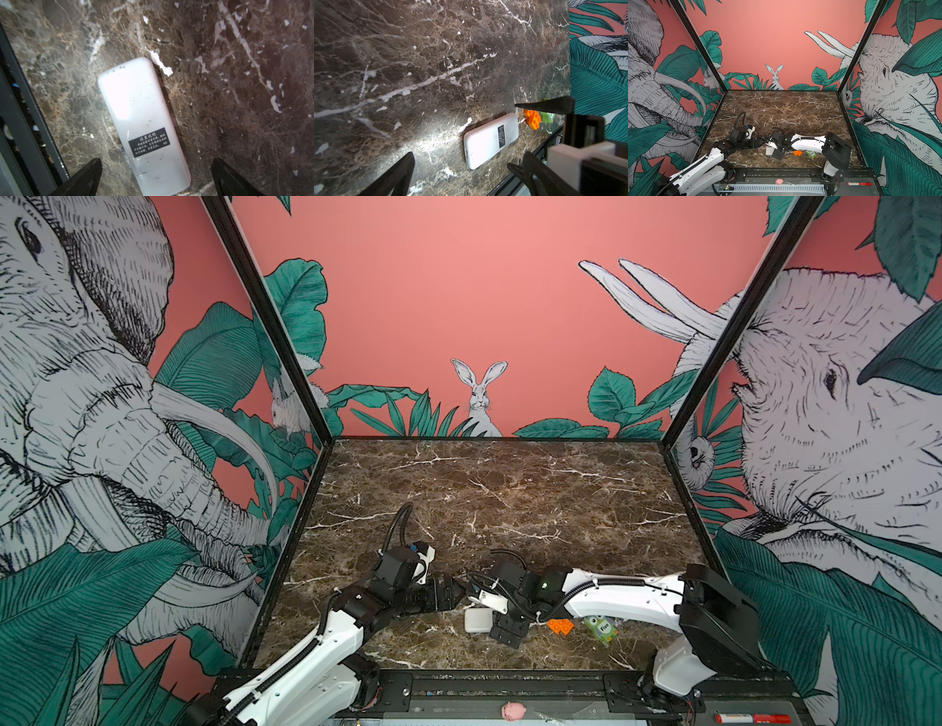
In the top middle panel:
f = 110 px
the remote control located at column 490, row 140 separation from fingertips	10.4cm
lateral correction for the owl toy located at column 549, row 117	25.4cm to the right
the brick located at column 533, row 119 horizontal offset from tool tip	16.8cm to the right
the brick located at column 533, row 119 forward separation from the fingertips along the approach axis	15.8cm
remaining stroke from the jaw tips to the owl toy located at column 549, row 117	20.7cm
